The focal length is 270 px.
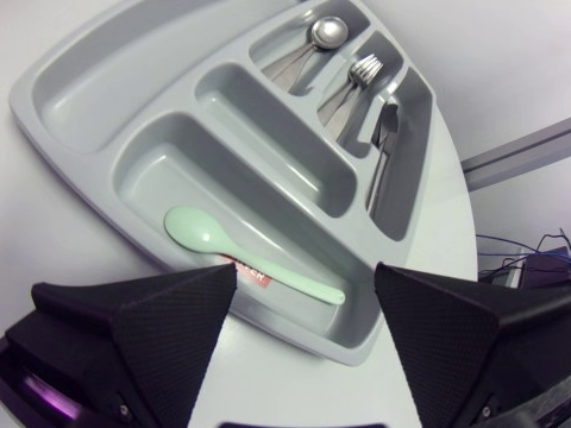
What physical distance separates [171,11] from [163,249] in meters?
0.191

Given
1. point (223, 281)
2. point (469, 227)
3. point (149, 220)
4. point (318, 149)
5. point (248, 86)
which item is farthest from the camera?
point (469, 227)

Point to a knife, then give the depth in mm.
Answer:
(386, 136), 292 mm

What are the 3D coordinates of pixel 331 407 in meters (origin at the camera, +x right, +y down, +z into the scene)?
(0.033, 0.156, 0.175)

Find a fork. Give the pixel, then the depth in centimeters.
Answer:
(363, 71), 29.3 centimeters

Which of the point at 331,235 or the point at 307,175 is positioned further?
the point at 307,175

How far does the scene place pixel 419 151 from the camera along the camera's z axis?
10.07 inches

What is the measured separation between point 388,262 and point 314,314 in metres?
0.066

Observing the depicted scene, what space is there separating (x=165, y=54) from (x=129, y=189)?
4.51 inches

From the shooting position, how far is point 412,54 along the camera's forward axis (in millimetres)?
514

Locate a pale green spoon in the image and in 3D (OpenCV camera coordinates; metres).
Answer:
(255, 260), at (-0.019, 0.030, 0.169)

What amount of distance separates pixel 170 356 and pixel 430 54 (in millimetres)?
702

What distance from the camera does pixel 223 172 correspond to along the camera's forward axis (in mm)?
159

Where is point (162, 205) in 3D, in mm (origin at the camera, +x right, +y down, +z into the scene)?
(-72, -5, 147)

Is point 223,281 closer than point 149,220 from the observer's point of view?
Yes

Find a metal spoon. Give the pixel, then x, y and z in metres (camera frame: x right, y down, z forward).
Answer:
[322,33], at (0.040, -0.211, 0.264)

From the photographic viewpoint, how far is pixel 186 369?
0.069m

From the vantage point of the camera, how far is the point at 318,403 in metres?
0.170

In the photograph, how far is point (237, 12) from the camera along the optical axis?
22.2 cm

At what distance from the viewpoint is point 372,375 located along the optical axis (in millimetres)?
205

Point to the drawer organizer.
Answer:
(70, 82)

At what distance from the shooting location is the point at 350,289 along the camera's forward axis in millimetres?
199
